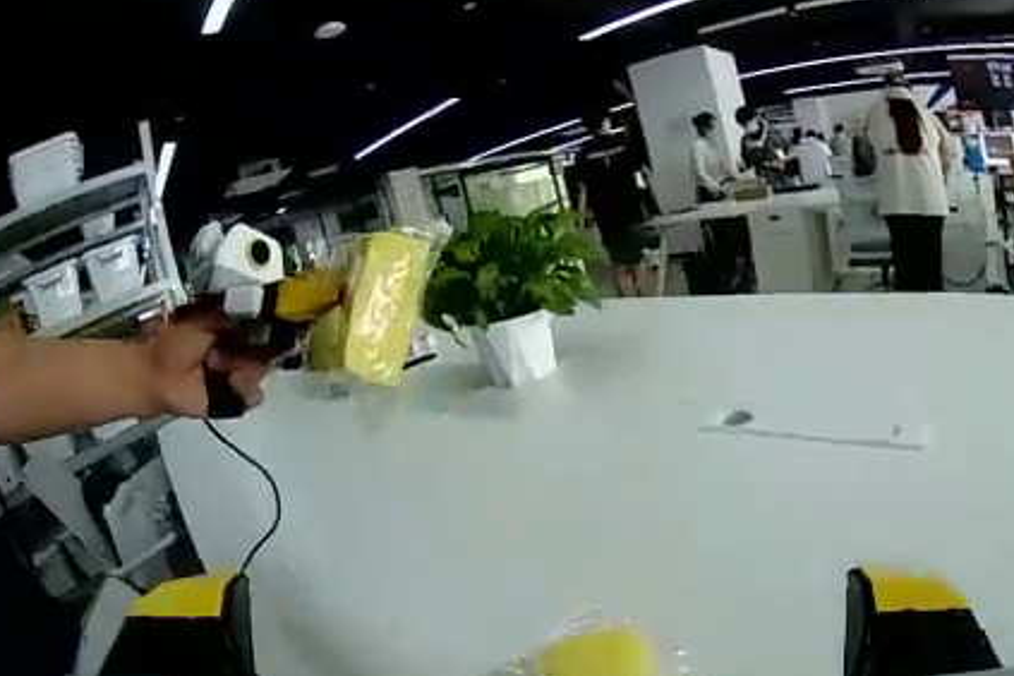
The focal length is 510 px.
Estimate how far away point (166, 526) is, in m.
0.99
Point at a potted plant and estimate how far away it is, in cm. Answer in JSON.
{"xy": [514, 272], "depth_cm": 85.8}
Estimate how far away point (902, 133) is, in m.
1.82
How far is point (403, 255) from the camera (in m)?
0.29
